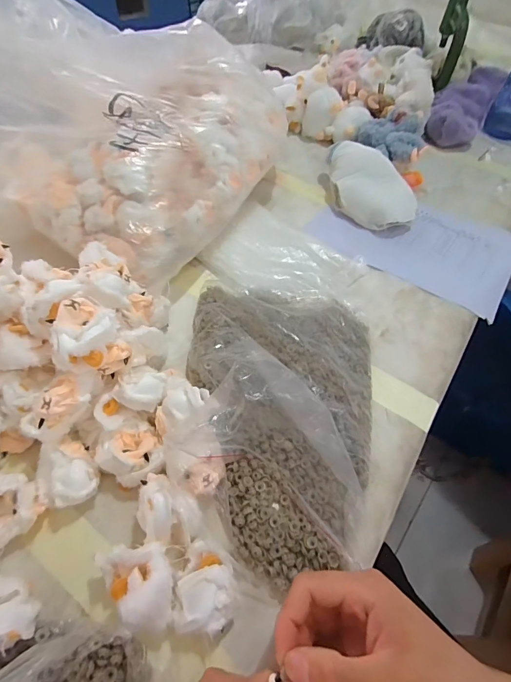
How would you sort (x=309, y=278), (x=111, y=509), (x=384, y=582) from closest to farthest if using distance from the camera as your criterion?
(x=384, y=582) < (x=111, y=509) < (x=309, y=278)

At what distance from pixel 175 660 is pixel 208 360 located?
248 millimetres

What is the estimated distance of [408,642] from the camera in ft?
0.736

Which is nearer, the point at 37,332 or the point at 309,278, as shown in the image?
the point at 37,332

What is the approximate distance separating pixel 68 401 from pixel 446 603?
101.0 centimetres

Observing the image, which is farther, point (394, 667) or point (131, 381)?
point (131, 381)

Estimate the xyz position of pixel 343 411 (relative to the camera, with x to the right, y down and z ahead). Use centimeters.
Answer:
(9.0, 7.2, 38.9)

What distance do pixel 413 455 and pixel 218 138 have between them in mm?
460

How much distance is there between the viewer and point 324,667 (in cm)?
21.9

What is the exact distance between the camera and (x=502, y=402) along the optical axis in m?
0.875

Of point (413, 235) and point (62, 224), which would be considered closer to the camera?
point (62, 224)

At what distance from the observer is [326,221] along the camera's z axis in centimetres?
62.3

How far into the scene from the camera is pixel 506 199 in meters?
0.680

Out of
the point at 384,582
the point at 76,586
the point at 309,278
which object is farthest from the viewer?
the point at 309,278

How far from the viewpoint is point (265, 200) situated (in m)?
0.647

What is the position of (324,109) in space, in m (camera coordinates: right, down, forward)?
(0.134, -0.454, 0.742)

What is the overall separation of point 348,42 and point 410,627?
1293 mm

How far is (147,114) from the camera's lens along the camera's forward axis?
1.624 feet

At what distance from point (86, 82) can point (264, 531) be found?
56.3 cm

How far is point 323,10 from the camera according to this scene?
1029 mm

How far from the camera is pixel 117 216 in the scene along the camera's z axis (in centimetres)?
44.9

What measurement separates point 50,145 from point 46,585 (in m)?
0.592

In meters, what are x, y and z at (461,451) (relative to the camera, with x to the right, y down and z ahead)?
(0.578, 0.312, 1.065)
